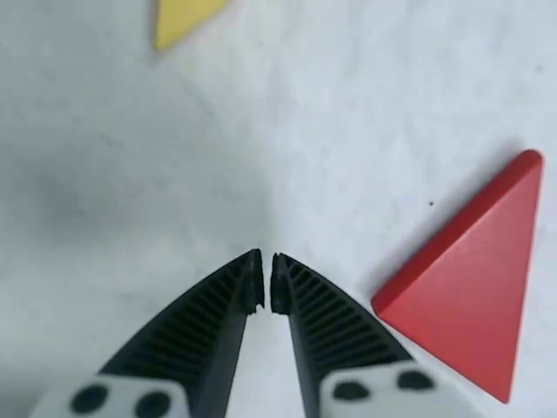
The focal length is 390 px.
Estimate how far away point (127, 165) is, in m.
0.116
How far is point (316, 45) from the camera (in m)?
0.102
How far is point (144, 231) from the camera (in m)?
0.124
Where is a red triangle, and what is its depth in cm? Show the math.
Position in the image: (470, 297)
Endpoints: (407, 260), (527, 277)
Size in pixels = sqrt((527 - 407)^2 + (277 - 260)^2) = 121 px
Actual size ≈ 3.6 cm
Depth = focal length * actual size / size in pixels = 390 * 3.6 / 121 = 11.6 cm
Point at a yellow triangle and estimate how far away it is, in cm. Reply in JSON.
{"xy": [184, 17], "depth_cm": 9.4}
